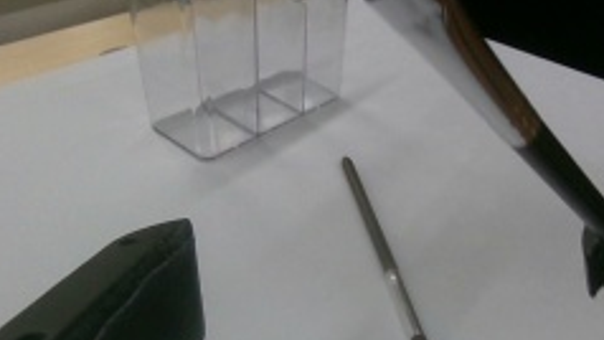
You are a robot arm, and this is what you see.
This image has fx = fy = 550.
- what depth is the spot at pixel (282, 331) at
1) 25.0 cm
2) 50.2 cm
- 1
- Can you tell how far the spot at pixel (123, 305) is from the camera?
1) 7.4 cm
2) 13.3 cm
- 1
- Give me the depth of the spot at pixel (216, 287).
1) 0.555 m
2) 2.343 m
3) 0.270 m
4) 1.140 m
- 3
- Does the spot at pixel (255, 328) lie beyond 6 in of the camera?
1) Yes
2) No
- 1
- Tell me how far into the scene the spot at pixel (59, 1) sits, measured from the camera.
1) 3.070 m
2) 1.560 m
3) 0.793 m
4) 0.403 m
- 2
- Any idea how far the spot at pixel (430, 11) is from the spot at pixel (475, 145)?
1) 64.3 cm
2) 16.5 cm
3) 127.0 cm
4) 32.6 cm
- 4
